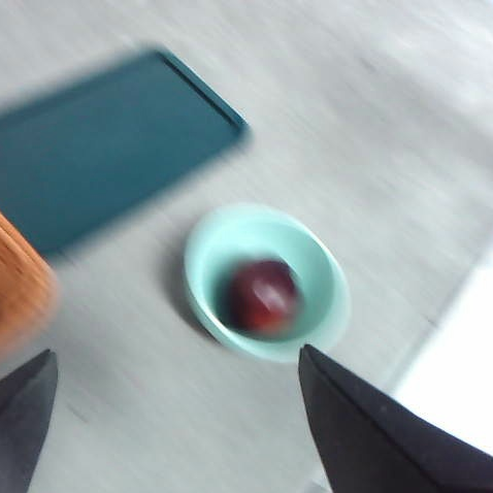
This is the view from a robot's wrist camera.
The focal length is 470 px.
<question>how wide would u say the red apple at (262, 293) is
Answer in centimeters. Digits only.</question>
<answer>5.3</answer>
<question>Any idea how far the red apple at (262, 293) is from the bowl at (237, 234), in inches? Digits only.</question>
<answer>2.8</answer>
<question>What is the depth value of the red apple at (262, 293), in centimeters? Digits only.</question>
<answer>34.0</answer>
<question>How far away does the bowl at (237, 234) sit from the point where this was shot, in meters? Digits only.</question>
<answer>0.396</answer>
